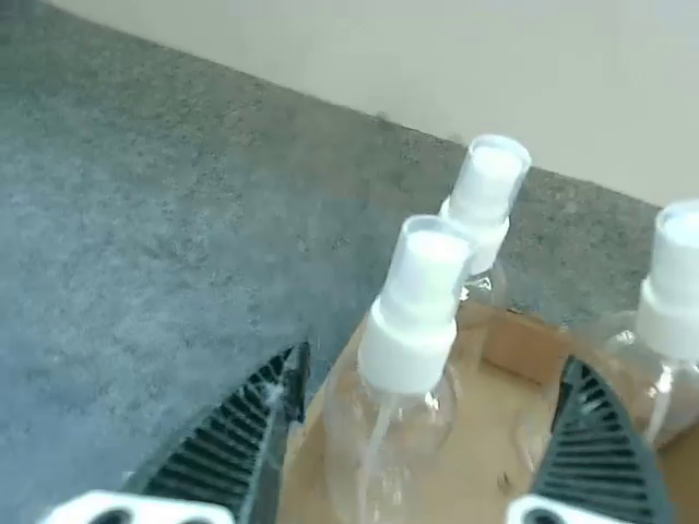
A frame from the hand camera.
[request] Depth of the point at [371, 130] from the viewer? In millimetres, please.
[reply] approx. 380 mm
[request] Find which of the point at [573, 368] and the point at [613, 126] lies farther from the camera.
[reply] the point at [613, 126]
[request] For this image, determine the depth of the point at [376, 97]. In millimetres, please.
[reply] approx. 383 mm
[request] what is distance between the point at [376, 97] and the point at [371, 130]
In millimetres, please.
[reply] approx. 27 mm
